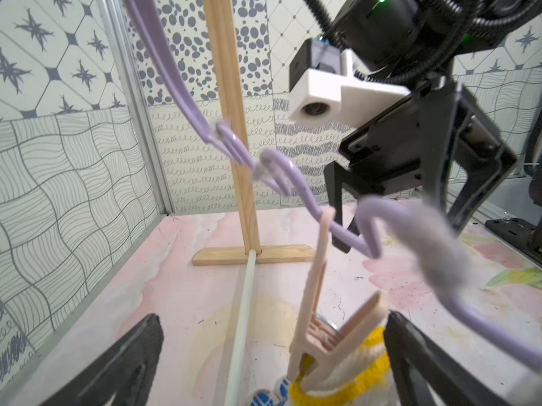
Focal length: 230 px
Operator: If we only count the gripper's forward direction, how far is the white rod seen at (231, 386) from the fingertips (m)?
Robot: Approximately 0.067 m.
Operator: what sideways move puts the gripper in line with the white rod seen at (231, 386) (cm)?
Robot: Left by 4.4 cm.
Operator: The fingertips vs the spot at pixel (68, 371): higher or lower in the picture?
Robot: Higher.
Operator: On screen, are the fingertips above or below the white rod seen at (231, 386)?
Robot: Above.
